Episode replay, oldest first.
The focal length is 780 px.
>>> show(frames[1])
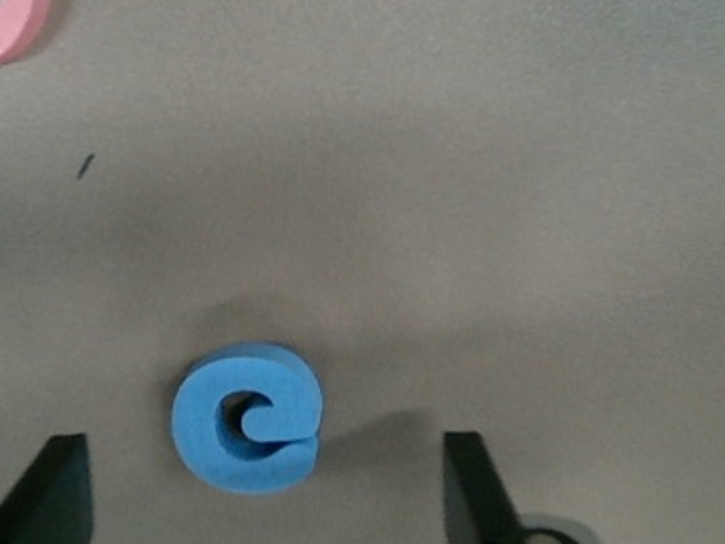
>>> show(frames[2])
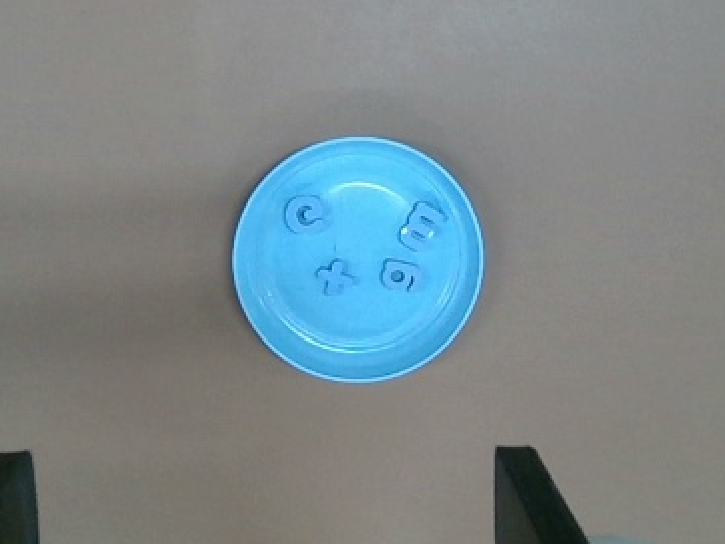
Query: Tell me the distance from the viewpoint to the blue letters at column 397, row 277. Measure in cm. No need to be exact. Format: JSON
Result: {"result_cm": 63}
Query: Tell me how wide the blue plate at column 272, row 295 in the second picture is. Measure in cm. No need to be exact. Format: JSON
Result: {"result_cm": 20}
